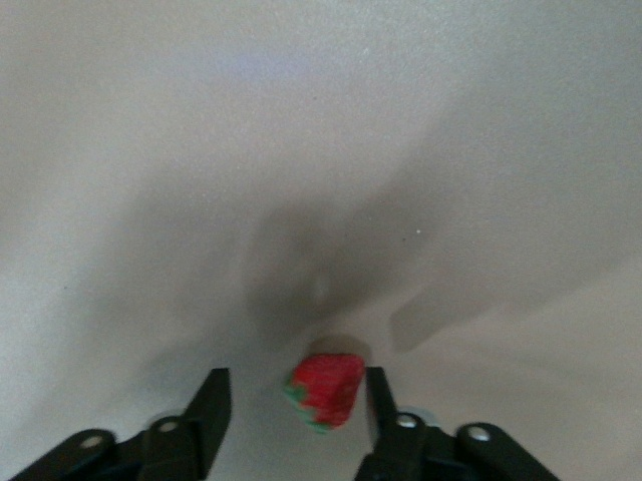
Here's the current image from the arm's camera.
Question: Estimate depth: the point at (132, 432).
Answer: around 204mm

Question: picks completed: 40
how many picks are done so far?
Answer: 40 picks

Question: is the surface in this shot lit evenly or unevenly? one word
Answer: Unevenly

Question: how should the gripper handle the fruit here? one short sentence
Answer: Close the jaws gently so the fruit doesn't get squashed.

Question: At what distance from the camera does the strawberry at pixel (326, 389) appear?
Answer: around 162mm

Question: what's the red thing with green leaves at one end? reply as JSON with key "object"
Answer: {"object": "strawberry"}

